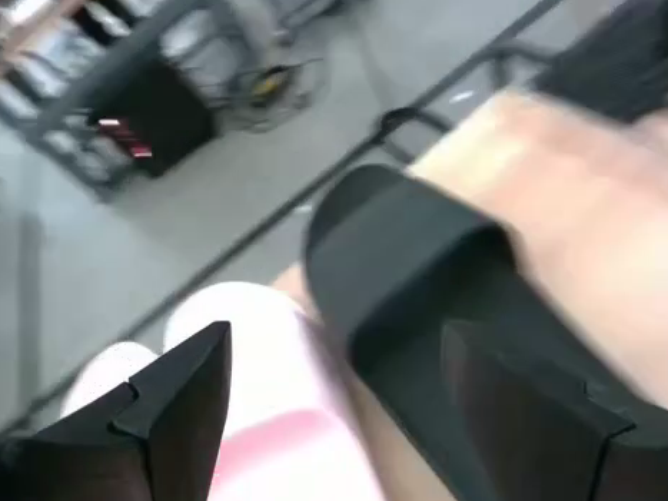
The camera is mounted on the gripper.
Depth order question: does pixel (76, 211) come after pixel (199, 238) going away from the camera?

Yes

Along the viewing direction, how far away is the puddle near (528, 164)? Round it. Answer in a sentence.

I don't see a puddle.

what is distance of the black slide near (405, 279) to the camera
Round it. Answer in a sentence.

That's 0.2 metres.

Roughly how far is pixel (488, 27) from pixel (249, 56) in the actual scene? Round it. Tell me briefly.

1.2 metres

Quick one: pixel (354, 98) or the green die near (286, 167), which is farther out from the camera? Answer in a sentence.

There isn't a green die in this view.

